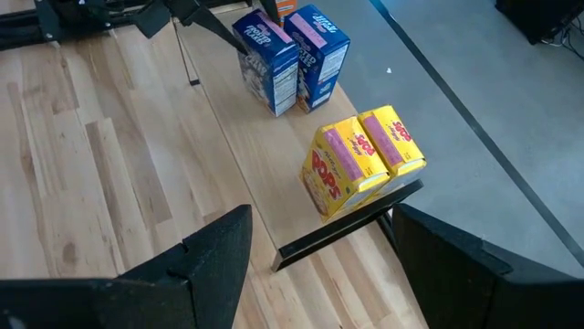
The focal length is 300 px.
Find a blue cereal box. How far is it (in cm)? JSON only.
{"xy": [268, 65], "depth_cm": 32.2}
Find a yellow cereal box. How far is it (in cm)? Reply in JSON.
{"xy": [343, 174], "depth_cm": 28.0}
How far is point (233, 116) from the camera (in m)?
0.419
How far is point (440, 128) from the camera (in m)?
1.753
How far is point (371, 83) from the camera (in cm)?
182.4
